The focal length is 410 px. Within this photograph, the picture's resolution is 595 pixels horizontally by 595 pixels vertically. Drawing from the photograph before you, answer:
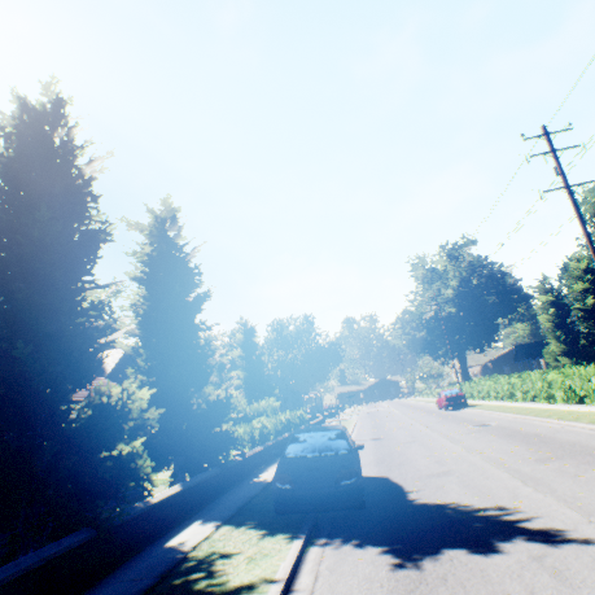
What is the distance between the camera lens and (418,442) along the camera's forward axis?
59.9 feet

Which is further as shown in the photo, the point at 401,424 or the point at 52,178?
the point at 401,424

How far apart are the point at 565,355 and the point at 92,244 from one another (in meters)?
51.0

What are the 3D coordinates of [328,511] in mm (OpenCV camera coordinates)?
(606, 4201, 8493)

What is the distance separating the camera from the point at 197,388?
14687 mm

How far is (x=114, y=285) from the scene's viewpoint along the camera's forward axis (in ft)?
215

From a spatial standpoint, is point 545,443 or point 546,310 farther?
point 546,310

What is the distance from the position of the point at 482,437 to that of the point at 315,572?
1267cm

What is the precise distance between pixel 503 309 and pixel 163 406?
228ft

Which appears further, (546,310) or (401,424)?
(546,310)

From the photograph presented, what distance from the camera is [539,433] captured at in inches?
606

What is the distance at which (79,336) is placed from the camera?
795 centimetres

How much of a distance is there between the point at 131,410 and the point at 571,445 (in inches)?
473

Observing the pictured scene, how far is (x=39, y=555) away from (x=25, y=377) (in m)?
3.12

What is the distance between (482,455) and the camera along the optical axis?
42.3 feet

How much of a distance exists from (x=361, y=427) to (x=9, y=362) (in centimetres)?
2881

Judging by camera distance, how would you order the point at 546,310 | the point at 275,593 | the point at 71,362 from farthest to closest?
1. the point at 546,310
2. the point at 71,362
3. the point at 275,593

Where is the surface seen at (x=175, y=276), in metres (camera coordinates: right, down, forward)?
(-4.29, -0.76, 14.49)

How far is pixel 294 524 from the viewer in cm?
837

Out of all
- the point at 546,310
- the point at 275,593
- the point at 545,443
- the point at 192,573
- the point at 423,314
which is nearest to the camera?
the point at 275,593

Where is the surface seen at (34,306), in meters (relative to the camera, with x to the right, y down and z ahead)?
(-5.21, 0.16, 8.17)

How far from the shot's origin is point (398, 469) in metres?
12.9

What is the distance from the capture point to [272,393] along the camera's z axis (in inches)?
2388
